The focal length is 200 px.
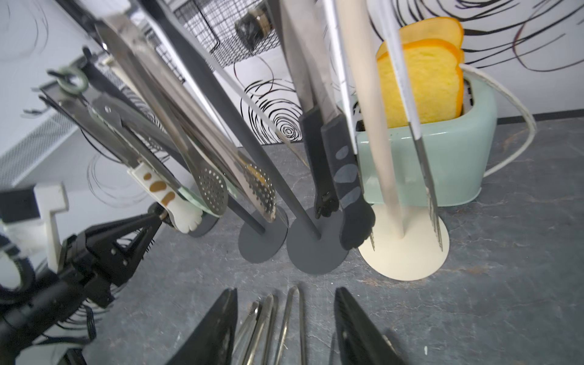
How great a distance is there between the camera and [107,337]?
0.546 m

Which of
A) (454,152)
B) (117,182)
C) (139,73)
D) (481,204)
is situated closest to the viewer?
(139,73)

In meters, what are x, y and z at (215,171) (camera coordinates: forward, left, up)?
(0.217, 0.075, 0.010)

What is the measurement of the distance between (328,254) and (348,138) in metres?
0.298

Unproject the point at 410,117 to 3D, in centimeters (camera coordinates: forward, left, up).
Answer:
(13.0, -8.0, 3.8)

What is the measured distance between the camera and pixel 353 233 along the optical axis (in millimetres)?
183

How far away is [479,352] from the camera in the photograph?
0.797ft

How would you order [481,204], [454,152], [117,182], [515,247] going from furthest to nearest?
[117,182]
[481,204]
[515,247]
[454,152]

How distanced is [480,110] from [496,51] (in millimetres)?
207

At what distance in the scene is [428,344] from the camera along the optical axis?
0.266 meters

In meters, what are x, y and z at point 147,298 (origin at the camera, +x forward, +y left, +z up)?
(0.561, 0.381, -0.300)

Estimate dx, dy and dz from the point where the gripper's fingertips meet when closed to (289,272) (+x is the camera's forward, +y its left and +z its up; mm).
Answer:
(316, -6, -120)

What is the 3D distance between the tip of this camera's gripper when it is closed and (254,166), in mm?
122

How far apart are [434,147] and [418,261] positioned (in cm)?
16.7

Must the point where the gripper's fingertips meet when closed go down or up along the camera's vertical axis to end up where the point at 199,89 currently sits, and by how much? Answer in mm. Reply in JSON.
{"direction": "up", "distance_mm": 115}

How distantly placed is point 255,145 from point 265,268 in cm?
29.0

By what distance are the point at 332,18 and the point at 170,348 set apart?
59.8 centimetres

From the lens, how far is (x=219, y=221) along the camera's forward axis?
23.79 inches

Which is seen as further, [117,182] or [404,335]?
[117,182]

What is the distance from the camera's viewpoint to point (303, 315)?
1.147 feet

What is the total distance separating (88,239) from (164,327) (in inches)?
13.75

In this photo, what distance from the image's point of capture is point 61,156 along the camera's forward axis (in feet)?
1.873

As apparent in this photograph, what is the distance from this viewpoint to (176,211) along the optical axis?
31.8 centimetres

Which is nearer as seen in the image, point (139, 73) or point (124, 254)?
point (139, 73)

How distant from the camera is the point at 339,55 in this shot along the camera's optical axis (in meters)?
0.113

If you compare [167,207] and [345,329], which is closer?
[345,329]

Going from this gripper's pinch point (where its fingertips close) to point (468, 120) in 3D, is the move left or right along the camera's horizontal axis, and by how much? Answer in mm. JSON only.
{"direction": "right", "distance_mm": 212}
